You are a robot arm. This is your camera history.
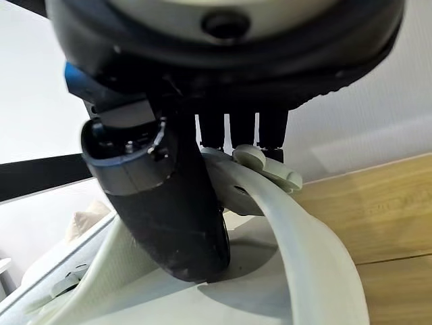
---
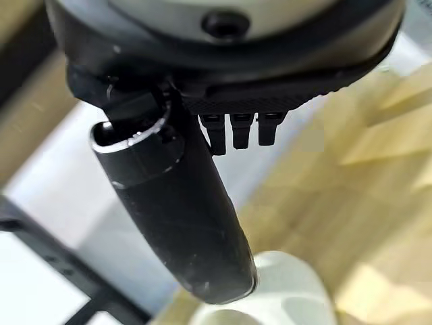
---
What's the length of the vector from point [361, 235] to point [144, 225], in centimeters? 21.1
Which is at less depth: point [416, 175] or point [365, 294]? point [365, 294]
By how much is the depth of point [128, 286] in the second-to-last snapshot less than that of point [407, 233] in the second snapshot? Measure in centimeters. 5.4
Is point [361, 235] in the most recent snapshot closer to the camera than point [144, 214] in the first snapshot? No.
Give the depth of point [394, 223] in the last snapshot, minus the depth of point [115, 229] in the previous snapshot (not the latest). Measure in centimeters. 8.0
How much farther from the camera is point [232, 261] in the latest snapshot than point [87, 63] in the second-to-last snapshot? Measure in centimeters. 3.3
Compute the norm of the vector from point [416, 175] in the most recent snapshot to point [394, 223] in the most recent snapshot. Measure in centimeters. 5.1
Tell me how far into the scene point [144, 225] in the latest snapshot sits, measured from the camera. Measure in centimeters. 6.7
